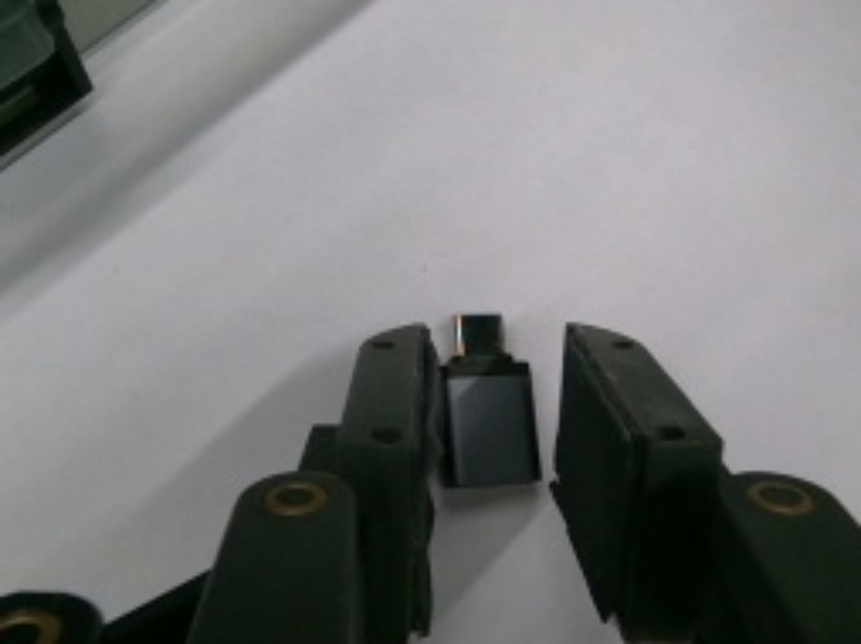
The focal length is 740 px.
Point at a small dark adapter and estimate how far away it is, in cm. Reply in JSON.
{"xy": [489, 415], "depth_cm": 10.6}
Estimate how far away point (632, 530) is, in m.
0.077
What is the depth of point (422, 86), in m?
0.125
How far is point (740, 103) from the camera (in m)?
0.136
